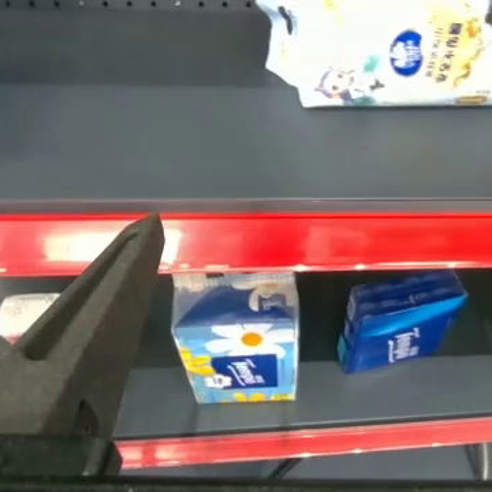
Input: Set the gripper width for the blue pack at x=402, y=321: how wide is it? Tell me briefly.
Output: The blue pack at x=402, y=321: about 16.1 cm.
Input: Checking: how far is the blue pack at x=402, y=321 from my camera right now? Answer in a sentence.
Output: It's about 58.4 cm away.
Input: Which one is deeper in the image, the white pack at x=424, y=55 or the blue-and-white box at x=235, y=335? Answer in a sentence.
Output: The blue-and-white box is deeper.
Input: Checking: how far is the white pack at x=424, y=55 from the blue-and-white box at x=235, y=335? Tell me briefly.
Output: Around 33.6 cm, point to point.
